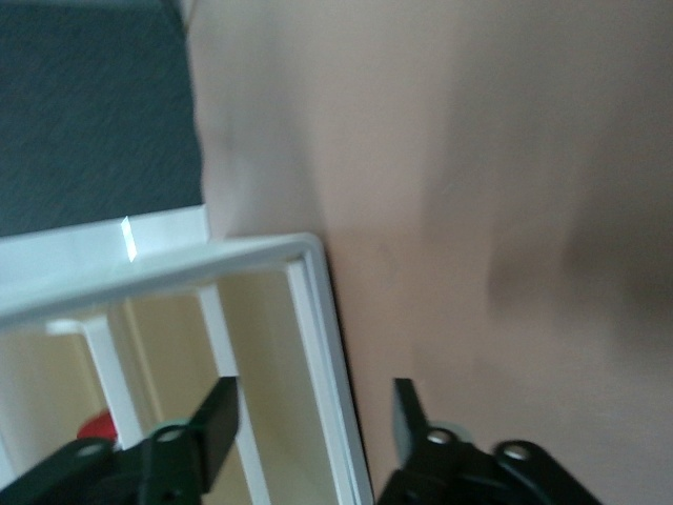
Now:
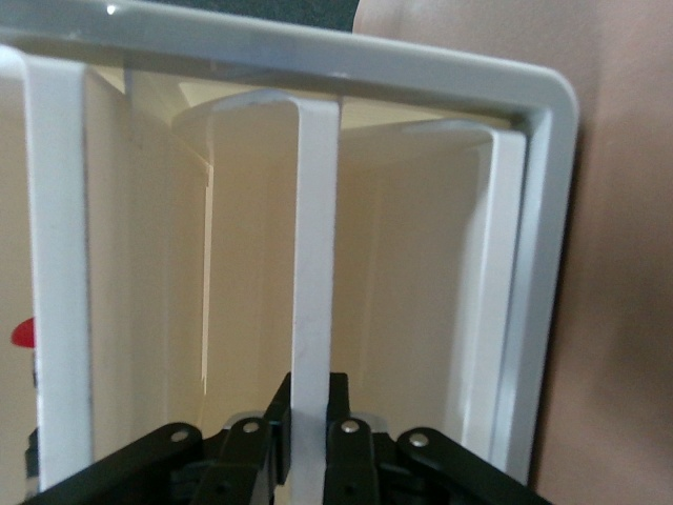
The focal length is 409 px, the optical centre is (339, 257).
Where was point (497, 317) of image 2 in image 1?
[315, 346]
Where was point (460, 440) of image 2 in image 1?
[320, 406]
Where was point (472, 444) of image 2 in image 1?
[324, 406]
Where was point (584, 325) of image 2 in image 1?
[350, 338]
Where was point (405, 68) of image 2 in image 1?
[236, 265]
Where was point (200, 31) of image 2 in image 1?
[146, 286]
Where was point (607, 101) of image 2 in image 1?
[329, 242]
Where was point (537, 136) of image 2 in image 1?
[305, 265]
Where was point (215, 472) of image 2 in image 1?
on the gripper
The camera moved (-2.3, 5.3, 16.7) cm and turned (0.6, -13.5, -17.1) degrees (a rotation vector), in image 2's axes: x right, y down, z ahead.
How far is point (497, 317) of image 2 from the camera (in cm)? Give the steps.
In image 1: (315, 346)
Lens distortion: small
Corrected for the turn = (315, 346) rotated by (-0.6, 13.5, 17.1) degrees = (384, 354)
Disparity in x = 384 - 497 = -113 px
Pixels from centre = 384 - 339 = 45 px
Depth = (focal length * move right - pixels from centre * move ahead) / disparity = (409 * (-2.3) - 45 * 16.7) / (-113) = (-940.7 - 751.5) / (-113) = -1692.2 / (-113) = 15.0 cm
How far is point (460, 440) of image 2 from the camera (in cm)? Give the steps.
In image 1: (320, 406)
Lens distortion: small
Corrected for the turn = (320, 406) rotated by (-0.6, 13.5, 17.1) degrees = (371, 414)
Disparity in x = 371 - 460 = -89 px
Pixels from centre = 371 - 339 = 32 px
Depth = (focal length * move right - pixels from centre * move ahead) / disparity = (409 * (-2.3) - 32 * 16.7) / (-89) = (-940.7 - 534.4) / (-89) = -1475.1 / (-89) = 16.6 cm
